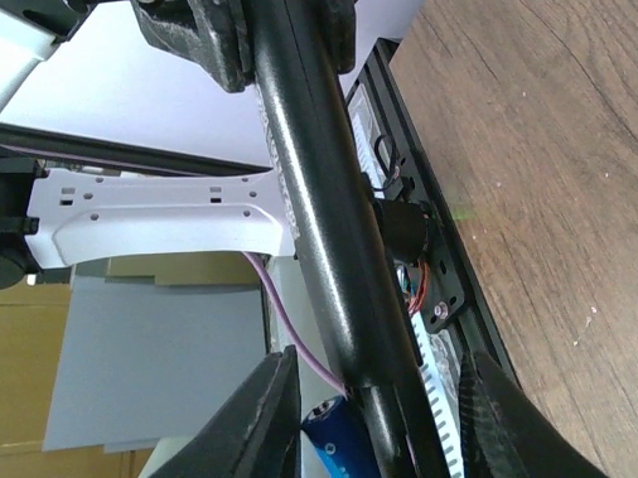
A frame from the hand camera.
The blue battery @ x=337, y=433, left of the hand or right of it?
left
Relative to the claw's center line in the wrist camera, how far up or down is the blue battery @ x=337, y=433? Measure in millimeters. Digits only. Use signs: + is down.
4
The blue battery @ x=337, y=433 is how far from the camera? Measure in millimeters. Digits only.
89
